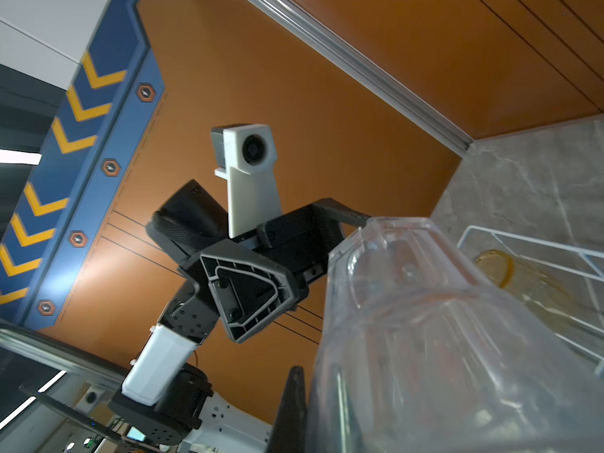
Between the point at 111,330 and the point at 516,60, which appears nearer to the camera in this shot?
the point at 516,60

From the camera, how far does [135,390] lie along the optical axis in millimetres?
406

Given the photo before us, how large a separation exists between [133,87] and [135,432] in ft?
2.248

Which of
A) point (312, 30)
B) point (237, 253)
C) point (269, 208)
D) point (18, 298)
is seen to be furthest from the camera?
point (18, 298)

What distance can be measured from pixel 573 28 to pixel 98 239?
1.032 metres

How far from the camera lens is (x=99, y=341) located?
810 millimetres

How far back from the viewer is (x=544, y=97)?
1.537 ft

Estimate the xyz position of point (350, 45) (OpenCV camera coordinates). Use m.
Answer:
(0.126, -0.427, 0.676)

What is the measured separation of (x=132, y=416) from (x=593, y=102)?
0.857 metres

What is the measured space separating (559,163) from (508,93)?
0.589 ft

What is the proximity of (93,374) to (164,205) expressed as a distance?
0.781 metres

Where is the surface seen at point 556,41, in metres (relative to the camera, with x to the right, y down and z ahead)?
(0.377, -0.255, 0.370)

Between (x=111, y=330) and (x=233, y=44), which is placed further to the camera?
(x=111, y=330)

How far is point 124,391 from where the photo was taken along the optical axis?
1.344 ft

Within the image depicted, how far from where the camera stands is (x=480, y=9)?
0.396 m

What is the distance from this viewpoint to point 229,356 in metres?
0.832

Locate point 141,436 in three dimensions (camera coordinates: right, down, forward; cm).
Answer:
(-24.9, 31.1, 45.5)

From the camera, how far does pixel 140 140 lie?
28.47 inches

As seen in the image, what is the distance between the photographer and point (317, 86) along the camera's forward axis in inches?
28.26

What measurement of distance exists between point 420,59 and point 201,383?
2.415ft

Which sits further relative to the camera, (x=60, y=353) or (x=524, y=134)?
(x=60, y=353)

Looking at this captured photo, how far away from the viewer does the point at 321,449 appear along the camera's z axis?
2.75 inches

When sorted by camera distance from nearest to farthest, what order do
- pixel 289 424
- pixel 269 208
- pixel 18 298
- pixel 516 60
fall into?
pixel 289 424 → pixel 269 208 → pixel 516 60 → pixel 18 298
